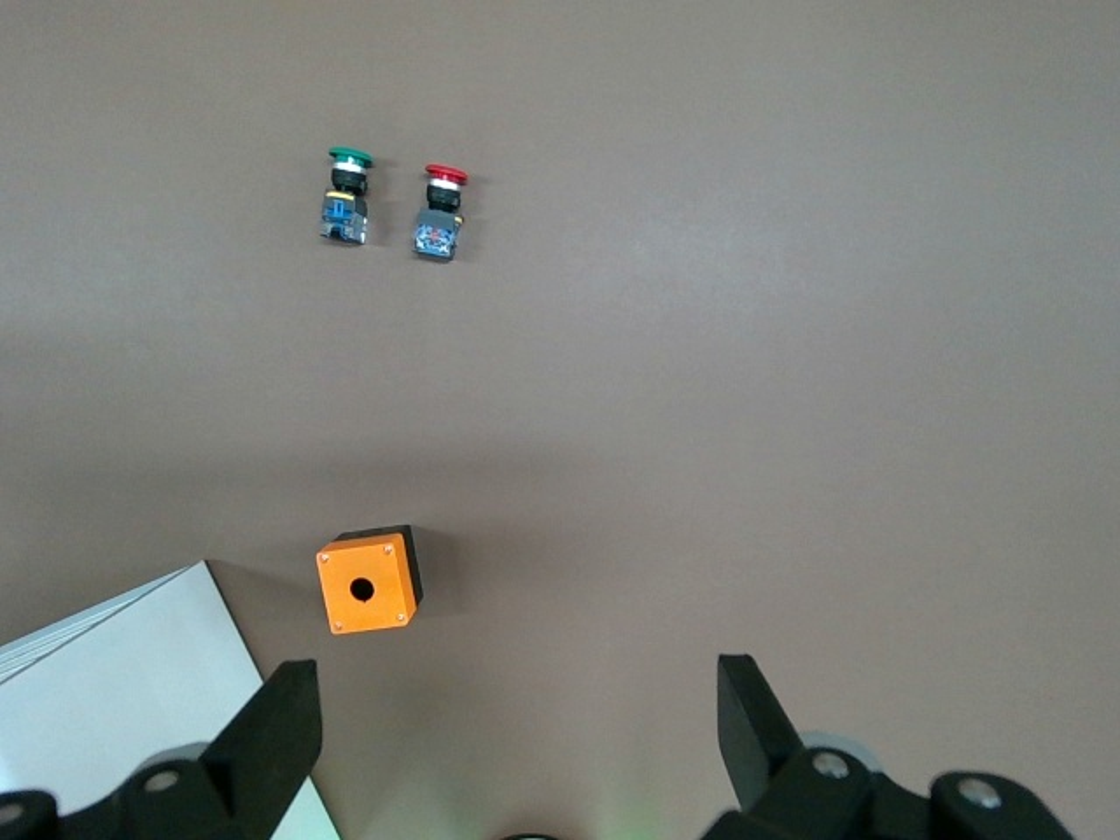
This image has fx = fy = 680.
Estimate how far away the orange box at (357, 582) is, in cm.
60.9
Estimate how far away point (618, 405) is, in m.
0.645
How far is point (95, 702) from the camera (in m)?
0.476
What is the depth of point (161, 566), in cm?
67.5
